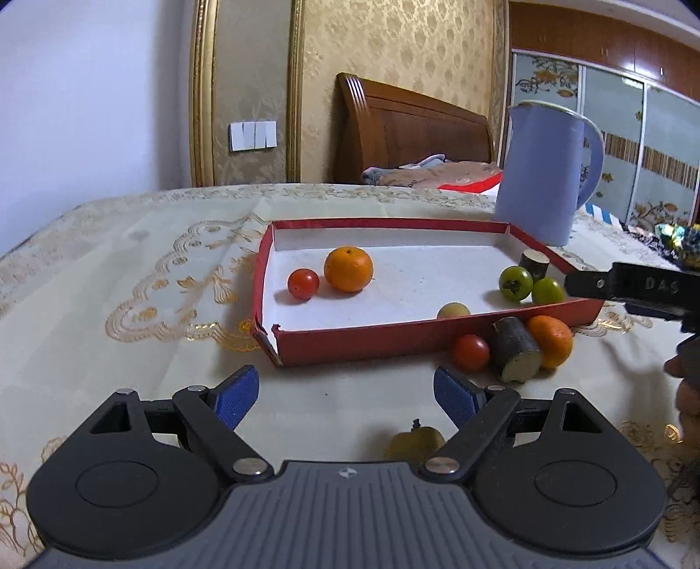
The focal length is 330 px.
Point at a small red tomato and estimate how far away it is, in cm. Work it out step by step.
Pixel: (302, 283)
Edges: (291, 295), (314, 272)
Apparent size = sqrt((314 - 291)^2 + (295 - 272)^2) = 33 px
Actual size: about 2.7 cm
Distance from the camera = focal length * actual size / apparent size = 330 * 2.7 / 33 = 27.0 cm
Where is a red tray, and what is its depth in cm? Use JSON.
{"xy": [428, 263], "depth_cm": 35.1}
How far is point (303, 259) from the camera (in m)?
0.34
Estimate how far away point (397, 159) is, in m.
1.41
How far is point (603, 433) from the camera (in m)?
0.06
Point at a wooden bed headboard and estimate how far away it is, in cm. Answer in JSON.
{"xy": [394, 127], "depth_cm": 135.8}
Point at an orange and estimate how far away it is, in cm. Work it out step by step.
Pixel: (348, 269)
Edges: (323, 269), (372, 269)
Apparent size = 372 - 323 = 49 px
Actual size: about 4.2 cm
Distance from the camera = focal length * actual size / apparent size = 330 * 4.2 / 49 = 28.3 cm
